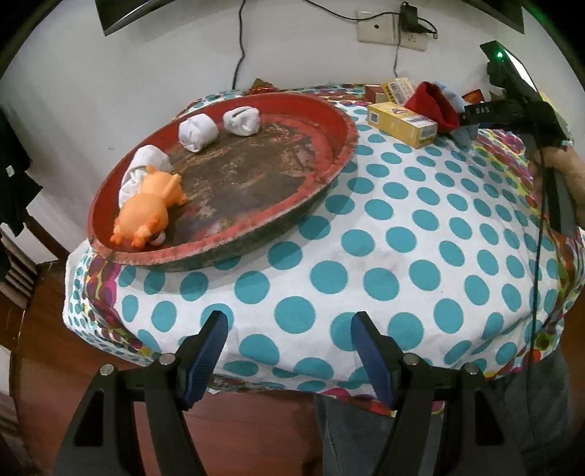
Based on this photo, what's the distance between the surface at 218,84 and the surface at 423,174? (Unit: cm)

approx. 48.0 cm

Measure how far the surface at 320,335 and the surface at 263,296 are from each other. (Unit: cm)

approx. 4.4 cm

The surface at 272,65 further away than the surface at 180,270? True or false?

true

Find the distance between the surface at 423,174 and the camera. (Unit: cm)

approx. 19.2 cm

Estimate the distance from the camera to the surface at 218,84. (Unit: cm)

approx. 39.6 cm

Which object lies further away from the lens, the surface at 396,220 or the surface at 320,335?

the surface at 396,220

